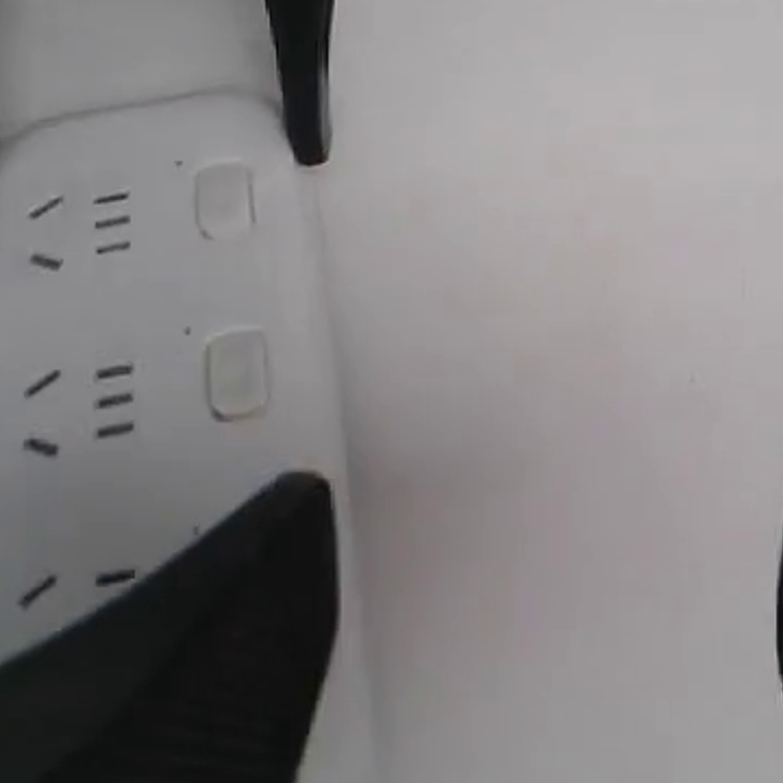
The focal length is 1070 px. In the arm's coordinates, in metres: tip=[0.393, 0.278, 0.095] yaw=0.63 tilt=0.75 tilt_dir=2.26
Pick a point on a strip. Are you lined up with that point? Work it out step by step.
Strip: pixel (116, 373)
Where the gripper would land if lowered straight down: (568, 670)
Offset right in the image ~ -0.092 m
Offset up in the image ~ 0.055 m
Image right, in the arm's axes = (cos(yaw), sin(yaw)) = (cos(0.63), sin(0.63)) = (0.808, 0.589)
Image up, in the arm's axes = (-sin(yaw), cos(yaw)) = (-0.589, 0.808)
Move = offset right * image right + offset up * image up = -0.092 * (0.808, 0.589) + 0.055 * (-0.589, 0.808) = (-0.107, -0.010) m
Target = tip + move = (0.393, 0.278) + (-0.107, -0.010) = (0.286, 0.268) m
Length of the move = sqrt((-0.107)**2 + (-0.010)**2) = 0.107 m
Lined up (within 0.02 m)? 0.107 >= 0.02, so no
